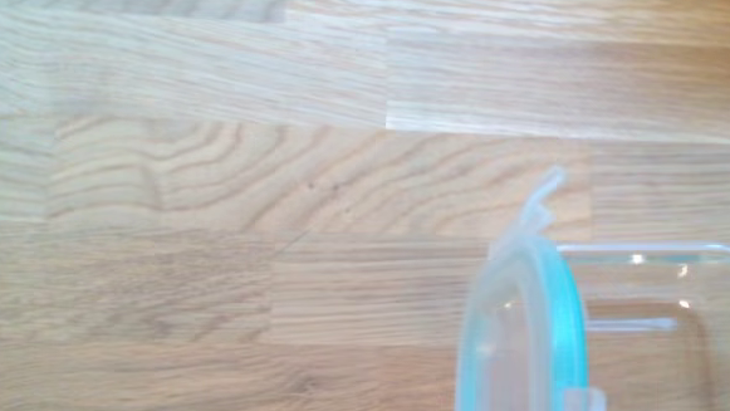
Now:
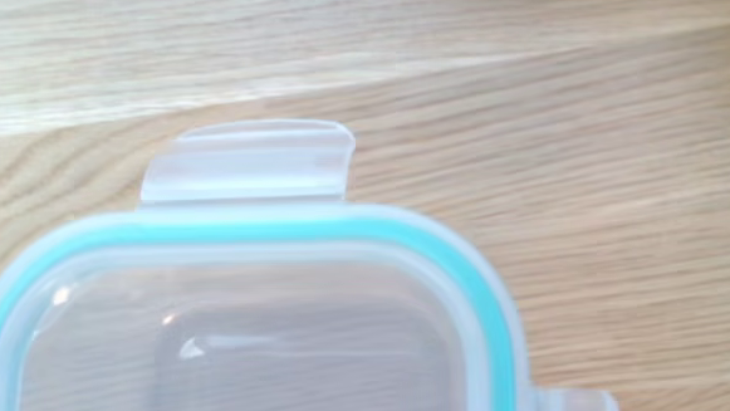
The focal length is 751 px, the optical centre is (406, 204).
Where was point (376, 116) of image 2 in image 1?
[661, 163]
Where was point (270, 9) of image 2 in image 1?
[593, 80]
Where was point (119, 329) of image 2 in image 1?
[493, 276]
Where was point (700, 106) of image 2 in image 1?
out of view
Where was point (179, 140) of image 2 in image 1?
[529, 156]
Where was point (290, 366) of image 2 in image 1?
[607, 315]
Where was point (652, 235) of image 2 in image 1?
out of view
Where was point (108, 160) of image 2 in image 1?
[480, 161]
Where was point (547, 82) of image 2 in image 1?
out of view
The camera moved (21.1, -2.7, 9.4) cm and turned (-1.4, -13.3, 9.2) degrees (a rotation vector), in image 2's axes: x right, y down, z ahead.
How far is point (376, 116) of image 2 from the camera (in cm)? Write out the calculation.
In image 1: (661, 163)
Lens distortion: small
Without the rotation = (661, 163) rotated by (1.4, 13.3, -9.2) degrees = (863, 79)
Parallax in x = 863 - 376 = 487 px
Pixels from centre = 863 - 406 = 457 px
Depth = (focal length * move right - pixels from centre * move ahead) / parallax = (751 * 21.1 - 457 * 9.4) / 487 = (15846.1 - 4295.8) / 487 = 11550.3 / 487 = 23.7 cm
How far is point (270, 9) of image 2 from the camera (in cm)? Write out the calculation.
In image 1: (593, 80)
Lens distortion: small
Without the rotation = (593, 80) rotated by (1.4, 13.3, -9.2) degrees = (767, 3)
Parallax in x = 767 - 270 = 497 px
Pixels from centre = 767 - 406 = 361 px
Depth = (focal length * move right - pixels from centre * move ahead) / parallax = (751 * 21.1 - 361 * 9.4) / 497 = (15846.1 - 3393.4) / 497 = 12452.7 / 497 = 25.1 cm
